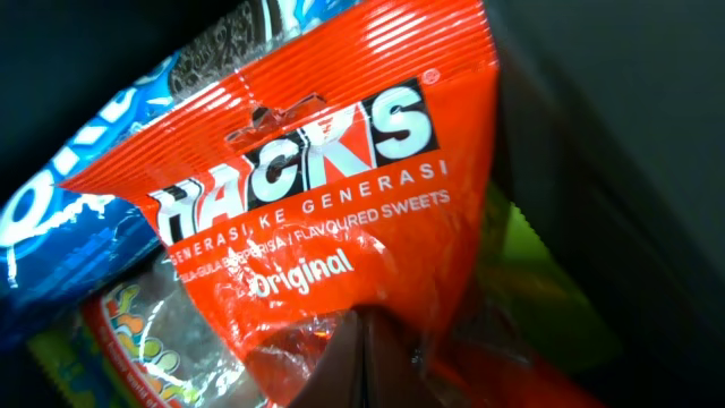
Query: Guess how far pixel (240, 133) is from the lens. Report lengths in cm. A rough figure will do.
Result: ~10 centimeters.
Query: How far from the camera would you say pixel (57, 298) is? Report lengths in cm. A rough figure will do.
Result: ~13 centimeters.
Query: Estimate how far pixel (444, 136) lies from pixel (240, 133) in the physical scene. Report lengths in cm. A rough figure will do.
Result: ~6 centimeters.
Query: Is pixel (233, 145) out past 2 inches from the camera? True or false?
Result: True.
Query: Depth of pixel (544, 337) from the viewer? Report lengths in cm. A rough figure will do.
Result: ~13 centimeters.
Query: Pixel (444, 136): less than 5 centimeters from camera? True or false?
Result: False.
